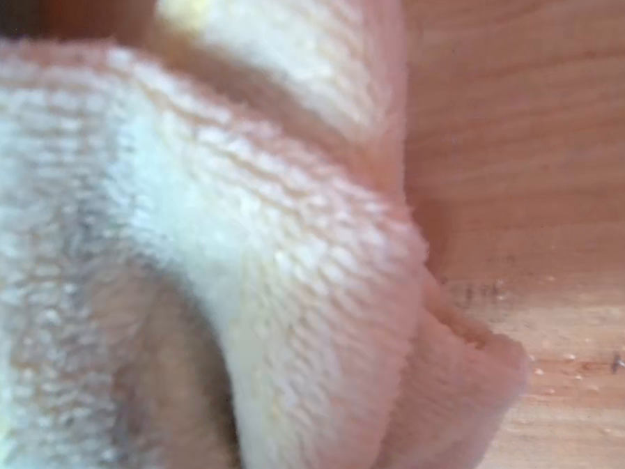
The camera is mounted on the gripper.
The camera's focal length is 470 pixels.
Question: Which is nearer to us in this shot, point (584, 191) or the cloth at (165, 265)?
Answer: the cloth at (165, 265)

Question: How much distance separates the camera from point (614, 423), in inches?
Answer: 6.6 in

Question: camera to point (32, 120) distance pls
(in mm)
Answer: 55 mm

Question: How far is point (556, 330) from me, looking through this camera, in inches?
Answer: 6.8 in

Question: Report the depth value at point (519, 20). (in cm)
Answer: 17.8 cm

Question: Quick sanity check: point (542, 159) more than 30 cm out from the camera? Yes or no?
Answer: no

